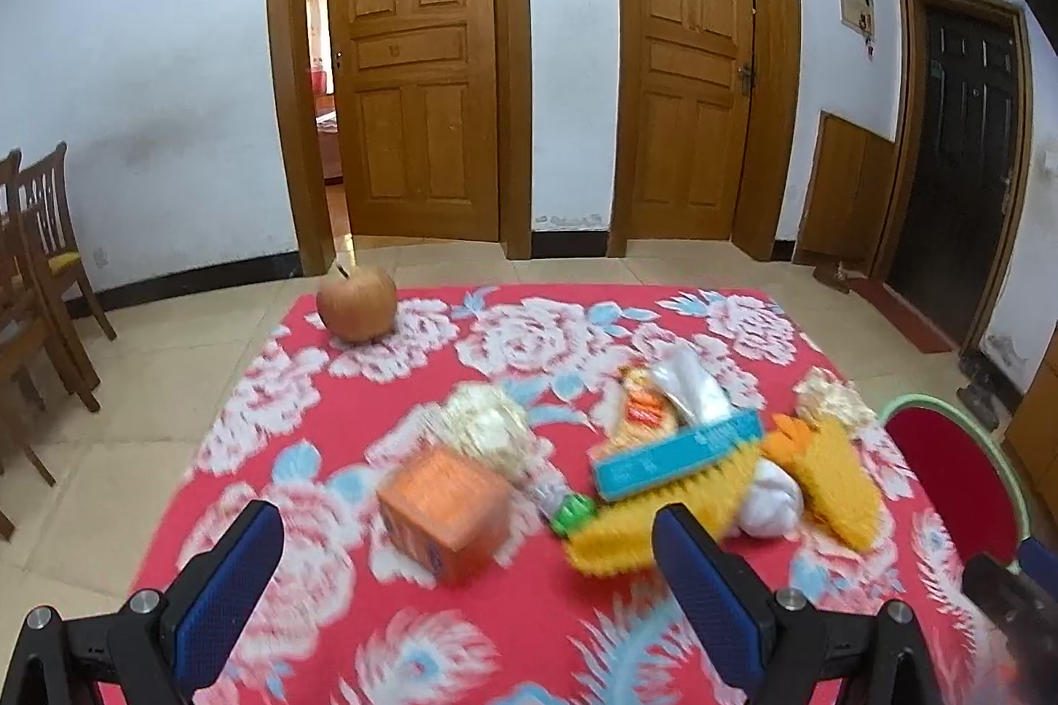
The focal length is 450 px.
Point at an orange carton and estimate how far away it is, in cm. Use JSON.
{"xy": [445, 508], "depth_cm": 19.2}
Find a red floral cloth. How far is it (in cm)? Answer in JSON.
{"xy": [546, 702], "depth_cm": 15.4}
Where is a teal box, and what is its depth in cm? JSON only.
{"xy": [659, 462], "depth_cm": 19.7}
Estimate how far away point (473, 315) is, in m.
0.416
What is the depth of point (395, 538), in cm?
21.4
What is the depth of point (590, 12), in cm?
123.4
